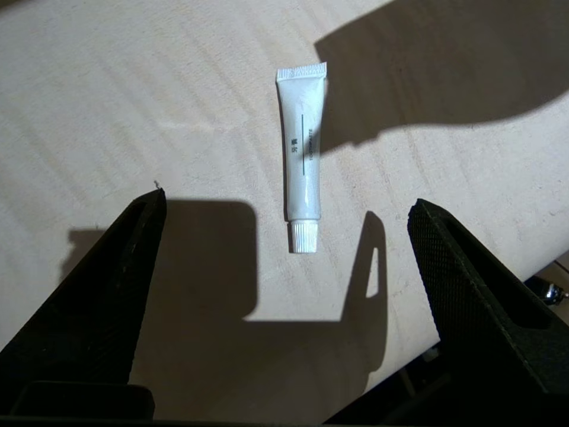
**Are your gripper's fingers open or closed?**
They are open, with a wide gap between them.

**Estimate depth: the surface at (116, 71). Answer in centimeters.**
13.4

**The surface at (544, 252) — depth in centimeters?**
17.7

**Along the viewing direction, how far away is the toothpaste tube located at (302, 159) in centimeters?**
14.7

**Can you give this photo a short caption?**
Small white tube on a pale wooden surface

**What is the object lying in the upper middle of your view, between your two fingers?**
a small white tube

